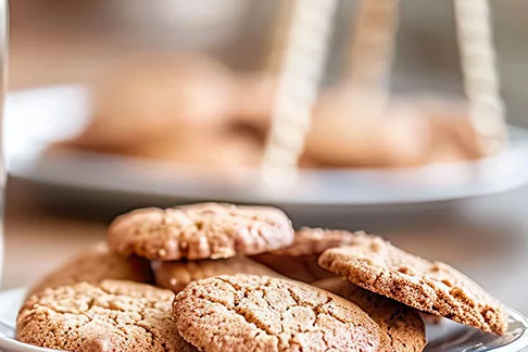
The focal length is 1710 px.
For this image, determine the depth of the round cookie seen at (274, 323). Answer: The round cookie seen at (274, 323) sits 48.5 cm from the camera.
